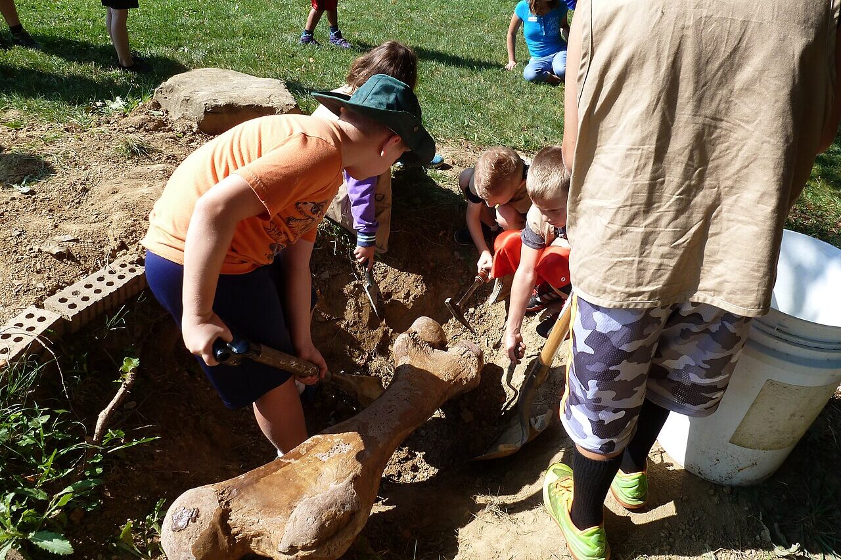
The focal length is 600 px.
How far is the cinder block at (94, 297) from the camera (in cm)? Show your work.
Edge pixels: (46, 309), (139, 256)
Actual span ≈ 40.8 cm
Span in pixels = √((139 - 46)² + (309 - 256)²) = 107 px
Depth = focal length × actual span / span in pixels = 600 × 40.8 / 107 = 228.8 cm
